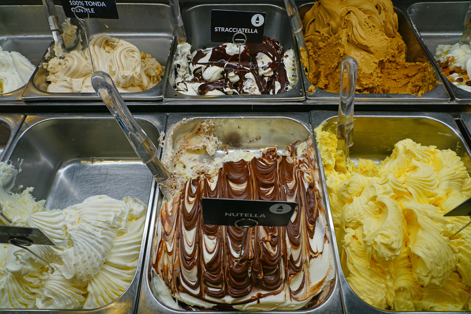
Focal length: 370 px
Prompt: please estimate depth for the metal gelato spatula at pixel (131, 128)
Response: 50 centimetres.

